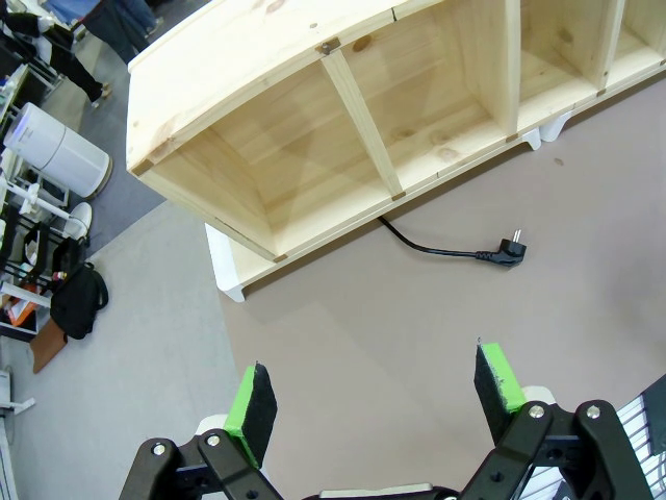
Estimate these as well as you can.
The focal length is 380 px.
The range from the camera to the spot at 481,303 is 48.2 centimetres.
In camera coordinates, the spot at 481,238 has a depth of 51.0 centimetres.
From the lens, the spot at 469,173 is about 54.6 centimetres away.
